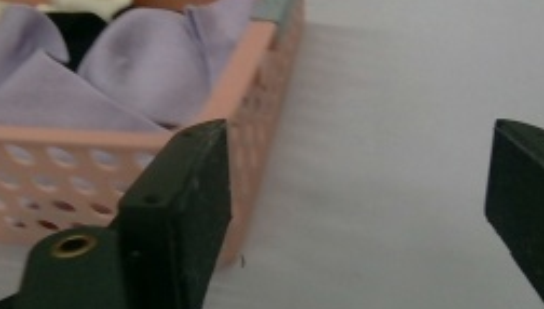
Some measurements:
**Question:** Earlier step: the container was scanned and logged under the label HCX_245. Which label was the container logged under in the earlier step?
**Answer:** The container was logged under the label HCX_245.

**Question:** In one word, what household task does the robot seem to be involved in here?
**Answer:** Laundry

**Question:** Checking: how far is the spot at pixel <344, 132> from my camera right now?
**Answer:** ~24.5 cm

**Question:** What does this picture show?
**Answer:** Dark gripper jaws are open above a pale surface, beside a pink-orange plastic basket with holes in its sides that holds soft lavender and black fabric items.

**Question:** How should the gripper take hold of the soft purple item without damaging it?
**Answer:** Pinch a loose fold gently

**Question:** Would the spot at pixel <281, 7> be farther from the viewpoint than the spot at pixel <130, 31>?
**Answer:** no

**Question:** Tell me the distance from the camera to the basket at <29, 180>.
**Answer:** ~18.4 cm

